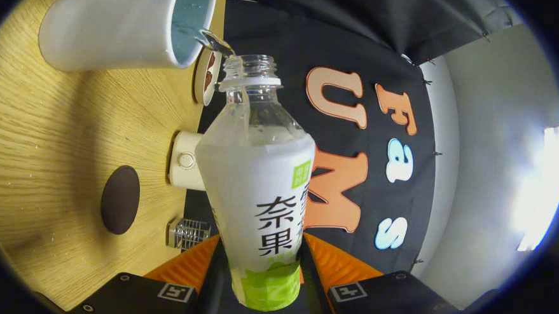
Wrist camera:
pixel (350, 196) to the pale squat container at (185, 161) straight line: 0.600m
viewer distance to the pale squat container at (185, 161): 0.325m
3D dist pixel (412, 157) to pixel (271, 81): 1.012m
